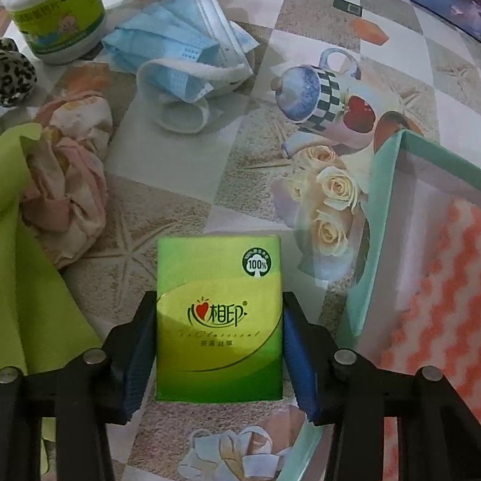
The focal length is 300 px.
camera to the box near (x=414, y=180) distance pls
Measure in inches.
About 5.4in from the camera.
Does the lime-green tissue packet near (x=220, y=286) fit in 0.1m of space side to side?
Yes.
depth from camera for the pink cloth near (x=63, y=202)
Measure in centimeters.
Depth: 12.0cm.
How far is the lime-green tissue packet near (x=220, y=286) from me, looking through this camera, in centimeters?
The depth is 10.6cm.
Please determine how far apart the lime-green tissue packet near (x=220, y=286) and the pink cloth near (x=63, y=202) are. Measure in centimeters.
Around 7.6cm, point to point.
